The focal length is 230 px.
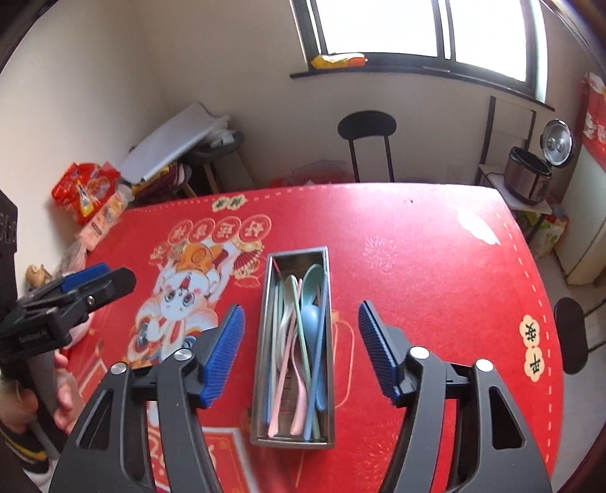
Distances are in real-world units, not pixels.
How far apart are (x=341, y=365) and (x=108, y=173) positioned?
0.991 m

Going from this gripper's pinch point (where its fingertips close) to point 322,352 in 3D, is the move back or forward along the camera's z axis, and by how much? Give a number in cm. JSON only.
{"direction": "forward", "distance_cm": 14.7}

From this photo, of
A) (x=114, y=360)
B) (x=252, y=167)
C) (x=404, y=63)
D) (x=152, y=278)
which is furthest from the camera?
(x=252, y=167)

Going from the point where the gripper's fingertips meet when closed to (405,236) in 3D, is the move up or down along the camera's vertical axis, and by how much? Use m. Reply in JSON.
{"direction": "up", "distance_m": 0.065}

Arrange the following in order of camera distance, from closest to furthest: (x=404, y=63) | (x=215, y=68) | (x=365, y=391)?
1. (x=365, y=391)
2. (x=404, y=63)
3. (x=215, y=68)

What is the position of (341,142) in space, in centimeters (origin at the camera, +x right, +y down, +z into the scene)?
(22.4, -57.9, 112.8)

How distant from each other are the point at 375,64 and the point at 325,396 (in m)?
1.289

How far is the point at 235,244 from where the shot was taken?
0.478 meters

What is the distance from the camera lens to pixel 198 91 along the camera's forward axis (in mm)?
978

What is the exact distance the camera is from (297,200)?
531mm

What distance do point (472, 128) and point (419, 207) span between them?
978 mm

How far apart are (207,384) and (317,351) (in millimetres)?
226

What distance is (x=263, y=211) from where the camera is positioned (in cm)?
53.1

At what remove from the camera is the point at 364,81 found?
0.850 meters

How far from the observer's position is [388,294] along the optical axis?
0.338 metres

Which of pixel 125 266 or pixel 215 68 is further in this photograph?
pixel 215 68

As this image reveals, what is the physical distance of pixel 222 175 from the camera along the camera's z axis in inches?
52.06

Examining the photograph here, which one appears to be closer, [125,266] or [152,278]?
[152,278]

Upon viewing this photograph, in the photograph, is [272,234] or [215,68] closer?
[272,234]

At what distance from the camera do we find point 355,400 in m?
0.250

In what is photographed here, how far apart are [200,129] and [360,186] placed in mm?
923

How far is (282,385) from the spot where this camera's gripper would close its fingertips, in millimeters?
189

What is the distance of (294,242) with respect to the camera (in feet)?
1.468

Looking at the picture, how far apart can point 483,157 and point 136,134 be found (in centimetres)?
192.6

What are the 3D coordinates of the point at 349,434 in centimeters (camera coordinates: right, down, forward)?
(6.3, 22.6, 22.0)

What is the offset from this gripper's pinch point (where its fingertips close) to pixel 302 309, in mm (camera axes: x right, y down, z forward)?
(4, 44, 191)

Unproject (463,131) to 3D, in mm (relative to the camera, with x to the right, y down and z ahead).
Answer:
(884, -644, 899)
